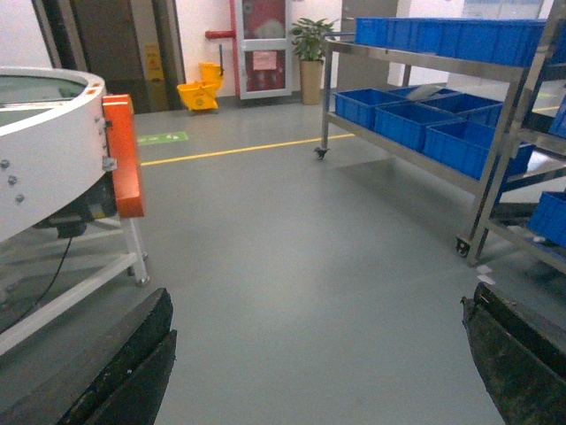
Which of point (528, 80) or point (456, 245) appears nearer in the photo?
point (528, 80)

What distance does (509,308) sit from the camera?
0.083 meters

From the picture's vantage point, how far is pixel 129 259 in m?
1.530

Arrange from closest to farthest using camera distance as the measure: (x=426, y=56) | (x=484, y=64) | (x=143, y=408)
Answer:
(x=143, y=408)
(x=484, y=64)
(x=426, y=56)

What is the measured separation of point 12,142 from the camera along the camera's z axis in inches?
33.09

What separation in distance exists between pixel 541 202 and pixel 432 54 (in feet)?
3.003

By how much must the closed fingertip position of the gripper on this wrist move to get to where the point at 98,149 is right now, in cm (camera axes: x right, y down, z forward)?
(-62.8, -25.5, 104.4)

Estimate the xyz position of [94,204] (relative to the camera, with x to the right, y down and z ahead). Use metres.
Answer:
(-0.672, -0.056, 1.216)

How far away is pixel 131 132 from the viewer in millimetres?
1239

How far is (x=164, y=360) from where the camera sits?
0.350 ft

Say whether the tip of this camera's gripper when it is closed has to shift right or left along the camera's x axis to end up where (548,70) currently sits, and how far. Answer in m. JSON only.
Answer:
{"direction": "right", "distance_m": 1.011}

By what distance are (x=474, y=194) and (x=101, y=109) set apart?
5.212 feet

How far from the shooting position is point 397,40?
2.130 metres

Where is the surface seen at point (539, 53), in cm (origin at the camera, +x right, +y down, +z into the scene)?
(88.6, -60.1, 127.1)

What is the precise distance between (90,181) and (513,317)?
4.029 ft

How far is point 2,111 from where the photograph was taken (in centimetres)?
108.6

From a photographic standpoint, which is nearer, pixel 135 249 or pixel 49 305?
pixel 49 305

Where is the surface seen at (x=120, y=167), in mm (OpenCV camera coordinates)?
(-589, -186, 1232)

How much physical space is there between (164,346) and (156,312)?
21 millimetres

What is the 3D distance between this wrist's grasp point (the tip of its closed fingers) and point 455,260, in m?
1.882

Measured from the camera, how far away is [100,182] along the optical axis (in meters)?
1.206

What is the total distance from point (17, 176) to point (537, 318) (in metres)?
1.064

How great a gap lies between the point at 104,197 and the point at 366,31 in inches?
80.44

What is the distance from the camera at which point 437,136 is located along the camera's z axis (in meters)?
1.853

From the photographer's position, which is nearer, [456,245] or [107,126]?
[107,126]

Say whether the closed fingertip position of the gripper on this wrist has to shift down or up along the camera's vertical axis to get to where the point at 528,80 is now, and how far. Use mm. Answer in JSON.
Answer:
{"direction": "up", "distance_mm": 547}

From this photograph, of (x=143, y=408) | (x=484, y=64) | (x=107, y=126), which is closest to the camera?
(x=143, y=408)
